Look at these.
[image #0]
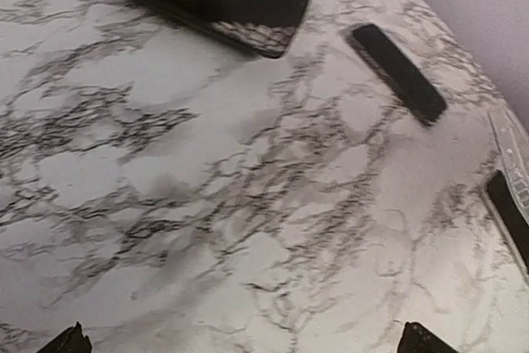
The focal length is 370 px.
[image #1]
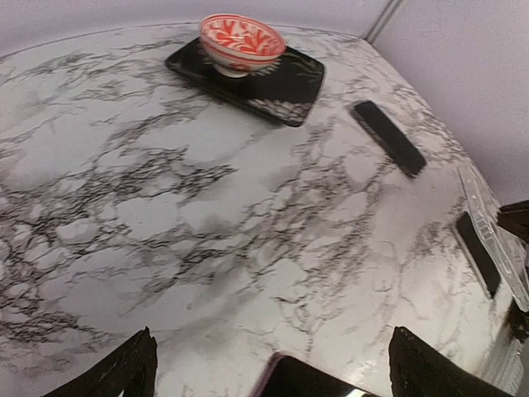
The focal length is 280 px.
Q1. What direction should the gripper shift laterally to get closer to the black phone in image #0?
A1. right

